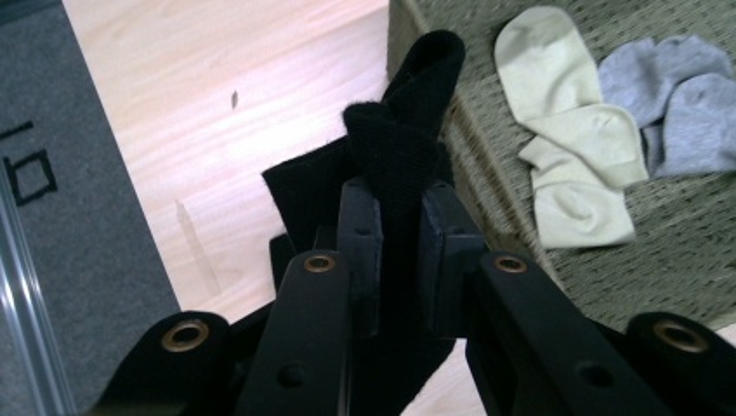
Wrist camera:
The z-distance from the camera to the black sock at [401, 148] is 0.099 m.
The z-distance from the camera to point [591, 42] is 0.337 m.
The estimated depth of point [724, 214] from the camera is 0.315 m.
As the crow flies, point [637, 65] to the black sock at [401, 148] is 0.331 m.
